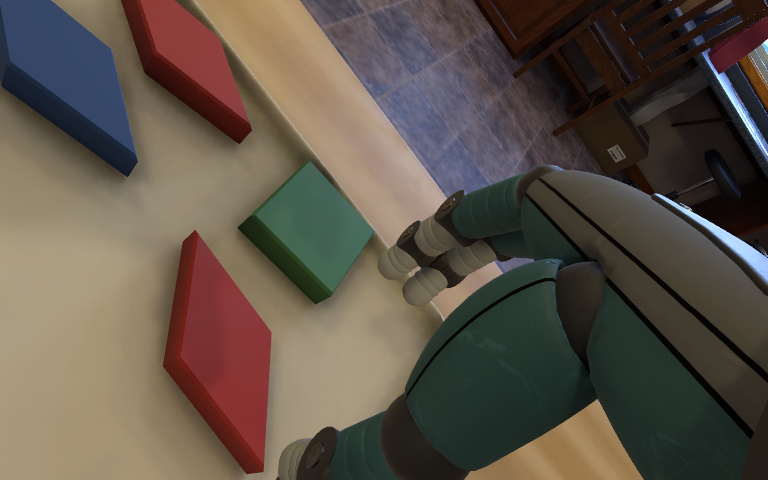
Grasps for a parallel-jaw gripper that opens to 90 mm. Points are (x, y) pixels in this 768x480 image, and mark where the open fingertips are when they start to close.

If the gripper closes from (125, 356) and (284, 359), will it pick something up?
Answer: Yes

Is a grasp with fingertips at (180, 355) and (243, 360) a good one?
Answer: No

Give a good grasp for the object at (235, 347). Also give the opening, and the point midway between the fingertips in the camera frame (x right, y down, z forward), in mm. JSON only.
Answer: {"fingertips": [[133, 345], [278, 359]], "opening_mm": 58, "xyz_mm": [-66, 44, 188]}

